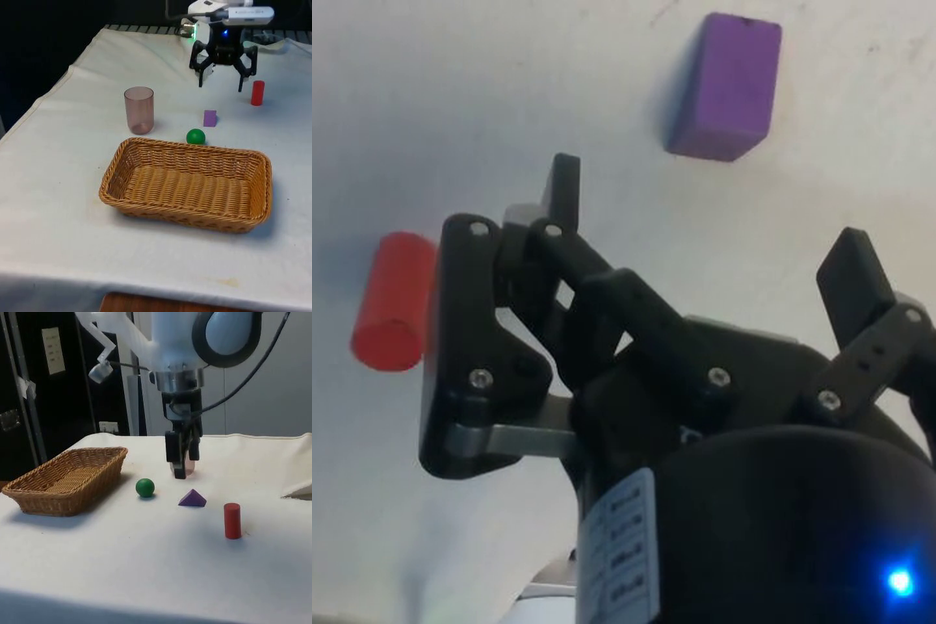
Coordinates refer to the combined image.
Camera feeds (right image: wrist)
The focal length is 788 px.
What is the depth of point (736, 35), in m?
0.289
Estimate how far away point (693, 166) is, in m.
0.332
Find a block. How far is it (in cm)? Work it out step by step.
Position in the image: (727, 86)
Edge pixels: (686, 79), (774, 99)
Apparent size = sqrt((774 - 686)^2 + (99 - 79)^2) = 90 px
Actual size: about 3.5 cm
Distance from the camera = focal length * actual size / apparent size = 788 * 3.5 / 90 = 30.6 cm
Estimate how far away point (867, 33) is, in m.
0.296
